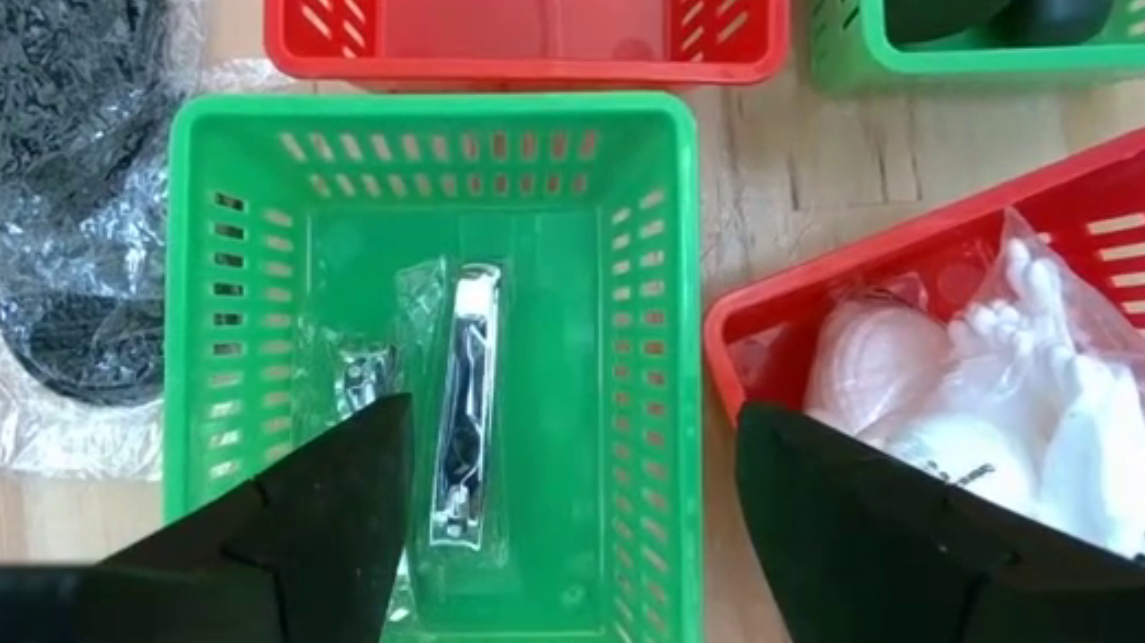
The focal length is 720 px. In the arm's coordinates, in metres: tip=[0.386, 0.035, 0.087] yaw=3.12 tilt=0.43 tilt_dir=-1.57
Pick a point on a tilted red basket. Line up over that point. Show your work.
Tilted red basket: at (1143, 189)
Where the gripper would land: (546, 389)
Offset right in the picture ≈ 0.132 m
Offset up in the picture ≈ 0.048 m
Picture right, in the arm's axes = (cos(yaw), sin(yaw)) = (cos(3.12), sin(3.12)) = (-1.000, 0.022)
Picture up, in the arm's axes = (-sin(yaw), cos(yaw)) = (-0.022, -1.000)
Move = offset right · picture right + offset up · picture up = 0.132 · (-1.000, 0.022) + 0.048 · (-0.022, -1.000) = (-0.133, -0.045) m
Goal = tip + move = (0.386, 0.035) + (-0.133, -0.045) = (0.253, -0.010) m
Distance to move = √((-0.133)² + (-0.045)²) = 0.140 m
Already lined up (within 0.02 m)? 0.140 ≥ 0.02, so no
